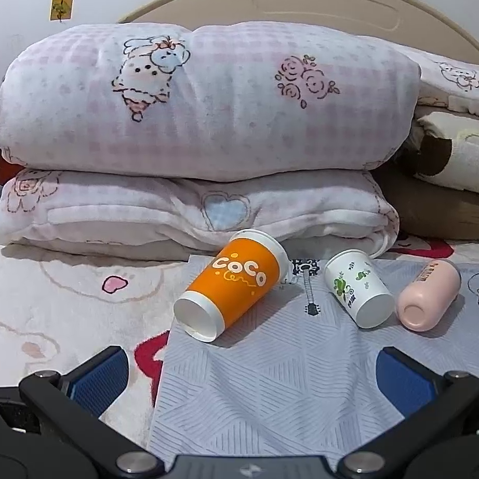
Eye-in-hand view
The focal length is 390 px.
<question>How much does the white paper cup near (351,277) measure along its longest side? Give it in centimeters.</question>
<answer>Approximately 9.7 cm.</answer>
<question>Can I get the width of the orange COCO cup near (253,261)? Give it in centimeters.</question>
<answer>Approximately 6.6 cm.</answer>
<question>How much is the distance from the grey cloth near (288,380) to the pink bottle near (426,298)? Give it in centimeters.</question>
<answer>Approximately 18.5 cm.</answer>
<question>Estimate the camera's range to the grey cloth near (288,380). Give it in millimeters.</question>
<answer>Approximately 364 mm.</answer>
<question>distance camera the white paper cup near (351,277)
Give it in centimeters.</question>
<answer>Approximately 43.1 cm.</answer>
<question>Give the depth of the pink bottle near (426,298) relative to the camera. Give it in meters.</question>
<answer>Approximately 0.406 m.</answer>
